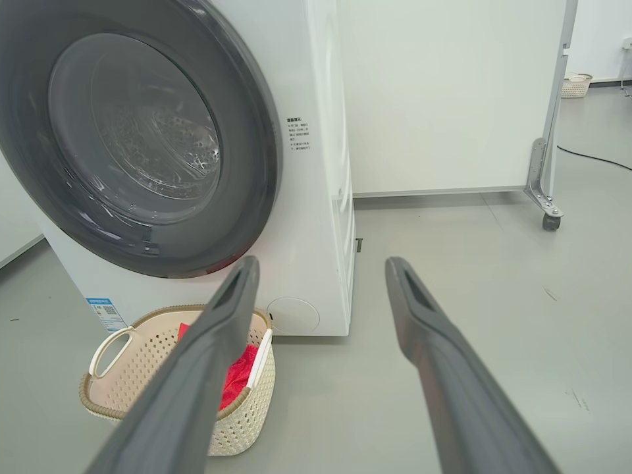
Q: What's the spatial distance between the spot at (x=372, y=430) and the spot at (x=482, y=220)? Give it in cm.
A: 81.0 centimetres.
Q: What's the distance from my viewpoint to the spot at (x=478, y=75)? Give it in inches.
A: 36.2 inches.
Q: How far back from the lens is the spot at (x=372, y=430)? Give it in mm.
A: 516 millimetres.
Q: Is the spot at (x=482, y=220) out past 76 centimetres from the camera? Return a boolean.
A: True
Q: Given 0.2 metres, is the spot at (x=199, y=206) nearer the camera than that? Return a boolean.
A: False
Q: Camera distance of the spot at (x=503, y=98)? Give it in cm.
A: 94.1 centimetres.
